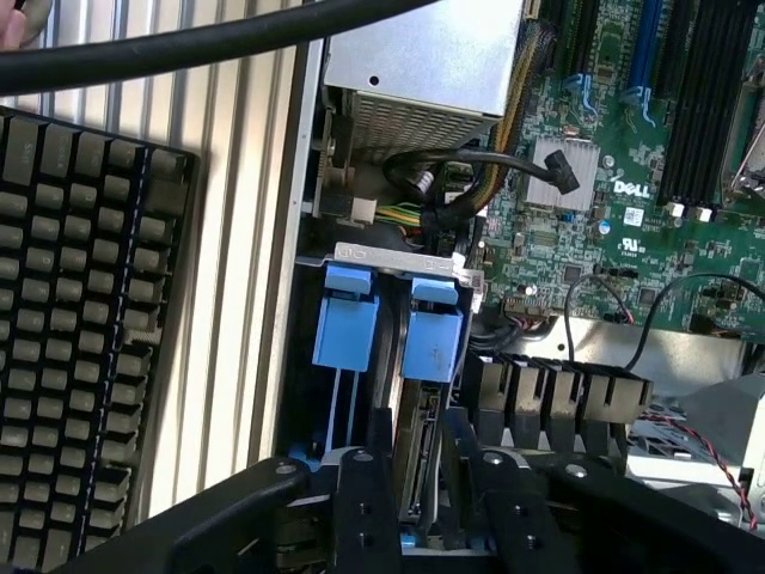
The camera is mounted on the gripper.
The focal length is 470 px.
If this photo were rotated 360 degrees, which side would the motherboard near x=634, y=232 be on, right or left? Right.
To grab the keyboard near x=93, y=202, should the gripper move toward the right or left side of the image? Left.
